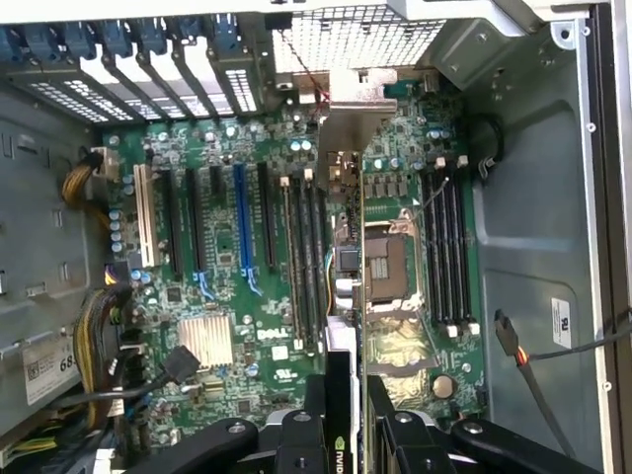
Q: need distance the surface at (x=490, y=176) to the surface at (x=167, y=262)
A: 287 millimetres
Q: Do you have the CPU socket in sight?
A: yes
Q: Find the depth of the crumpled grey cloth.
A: no crumpled grey cloth in view
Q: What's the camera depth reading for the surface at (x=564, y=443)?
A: 220 millimetres
